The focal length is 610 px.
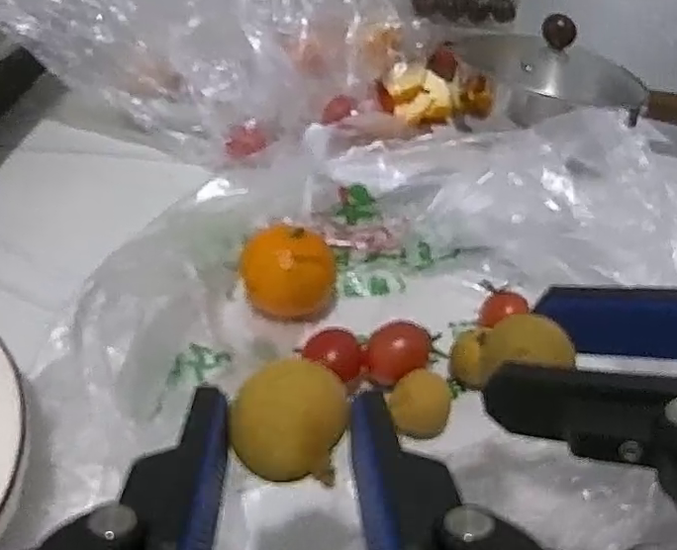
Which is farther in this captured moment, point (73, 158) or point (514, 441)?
point (73, 158)

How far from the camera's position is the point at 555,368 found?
12.5cm

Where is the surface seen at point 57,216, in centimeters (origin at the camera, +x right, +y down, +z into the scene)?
(-17.2, -3.6, 34.5)

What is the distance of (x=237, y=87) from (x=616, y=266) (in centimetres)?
25.8

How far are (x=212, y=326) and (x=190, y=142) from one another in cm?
18.3

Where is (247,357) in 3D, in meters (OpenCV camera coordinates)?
(-0.040, 0.037, 0.266)

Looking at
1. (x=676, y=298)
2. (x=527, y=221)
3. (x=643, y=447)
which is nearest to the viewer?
(x=643, y=447)

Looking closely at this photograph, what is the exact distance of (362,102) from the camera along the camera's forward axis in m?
0.43

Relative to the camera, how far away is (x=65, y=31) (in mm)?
394

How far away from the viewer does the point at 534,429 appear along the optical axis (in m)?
0.13

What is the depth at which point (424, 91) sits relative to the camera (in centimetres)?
46.6

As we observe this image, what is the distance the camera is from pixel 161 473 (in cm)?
9.3

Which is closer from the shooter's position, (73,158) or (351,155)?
(351,155)

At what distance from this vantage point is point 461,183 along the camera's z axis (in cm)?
31.3

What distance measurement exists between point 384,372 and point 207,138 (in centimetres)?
23.2

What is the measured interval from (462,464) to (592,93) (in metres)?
0.35

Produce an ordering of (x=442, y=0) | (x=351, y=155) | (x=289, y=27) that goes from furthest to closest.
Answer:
(x=442, y=0) → (x=289, y=27) → (x=351, y=155)

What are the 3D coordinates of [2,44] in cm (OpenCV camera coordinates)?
(-24.5, -17.1, 37.5)

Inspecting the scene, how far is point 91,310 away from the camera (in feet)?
0.63

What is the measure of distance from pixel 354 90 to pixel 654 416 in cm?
36.1

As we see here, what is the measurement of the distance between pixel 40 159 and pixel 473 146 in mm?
305

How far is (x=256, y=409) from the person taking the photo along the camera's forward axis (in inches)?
4.50

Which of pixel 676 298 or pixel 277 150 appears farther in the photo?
pixel 277 150
